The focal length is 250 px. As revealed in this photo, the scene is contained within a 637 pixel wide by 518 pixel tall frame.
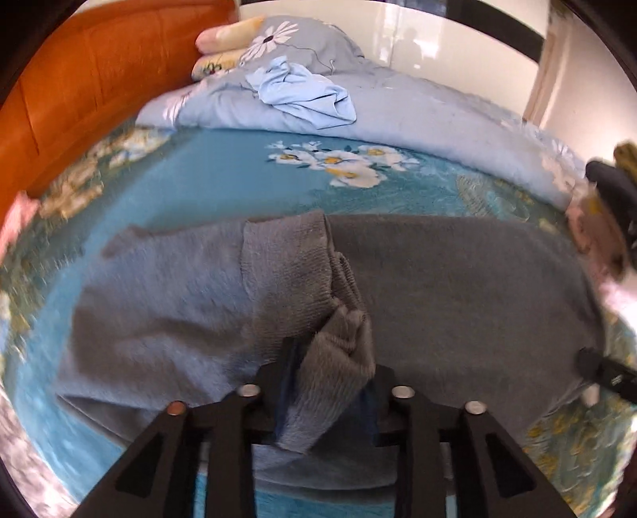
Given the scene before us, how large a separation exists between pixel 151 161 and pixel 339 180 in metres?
0.35

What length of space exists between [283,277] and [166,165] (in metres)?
0.36

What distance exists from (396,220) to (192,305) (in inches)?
7.19

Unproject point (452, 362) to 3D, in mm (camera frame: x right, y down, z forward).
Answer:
(93, 58, 149)

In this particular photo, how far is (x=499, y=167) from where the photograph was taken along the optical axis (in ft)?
1.07

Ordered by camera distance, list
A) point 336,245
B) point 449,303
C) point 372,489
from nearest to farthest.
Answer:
point 372,489 → point 449,303 → point 336,245

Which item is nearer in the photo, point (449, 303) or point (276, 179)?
point (449, 303)

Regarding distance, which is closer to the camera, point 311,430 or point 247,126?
point 311,430

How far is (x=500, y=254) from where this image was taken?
0.19 meters

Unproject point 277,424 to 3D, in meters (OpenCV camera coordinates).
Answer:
(-0.013, 0.044, 0.064)

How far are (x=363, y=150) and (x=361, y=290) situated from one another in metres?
0.27

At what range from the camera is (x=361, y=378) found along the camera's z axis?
85 millimetres

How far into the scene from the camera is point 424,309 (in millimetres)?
174

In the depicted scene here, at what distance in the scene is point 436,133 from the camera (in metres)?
0.34

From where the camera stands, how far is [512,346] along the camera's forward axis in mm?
149

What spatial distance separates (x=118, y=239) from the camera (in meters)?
0.16

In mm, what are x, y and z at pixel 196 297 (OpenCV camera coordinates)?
(-76, 10, 136)

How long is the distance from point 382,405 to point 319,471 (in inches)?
2.93

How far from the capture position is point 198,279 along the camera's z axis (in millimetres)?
137

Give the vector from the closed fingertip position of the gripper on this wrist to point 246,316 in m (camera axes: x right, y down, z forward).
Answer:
(-0.041, -0.015, 0.000)

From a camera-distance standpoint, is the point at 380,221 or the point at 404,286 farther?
the point at 380,221

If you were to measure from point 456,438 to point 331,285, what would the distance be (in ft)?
0.30

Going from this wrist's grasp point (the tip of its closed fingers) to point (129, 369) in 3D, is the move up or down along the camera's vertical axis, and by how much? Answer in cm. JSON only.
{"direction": "down", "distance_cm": 2.1}

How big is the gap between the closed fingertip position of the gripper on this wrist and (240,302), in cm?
5.1

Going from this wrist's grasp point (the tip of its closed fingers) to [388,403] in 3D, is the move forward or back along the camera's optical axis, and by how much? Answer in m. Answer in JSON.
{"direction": "back", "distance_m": 0.059}

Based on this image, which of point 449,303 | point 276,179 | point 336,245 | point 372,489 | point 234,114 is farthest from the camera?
point 234,114

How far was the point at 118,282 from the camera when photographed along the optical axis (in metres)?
0.14
